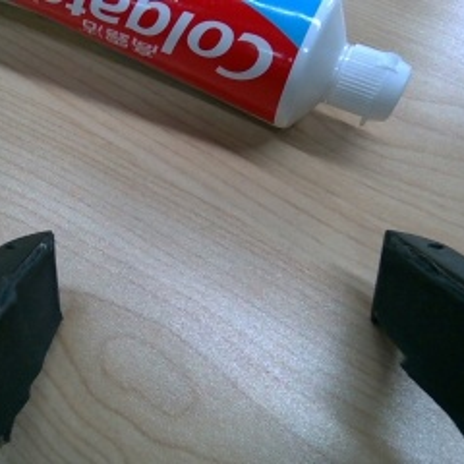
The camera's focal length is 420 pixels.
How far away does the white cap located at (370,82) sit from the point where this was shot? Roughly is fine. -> ~11 centimeters.
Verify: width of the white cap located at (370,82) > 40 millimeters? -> Nope.
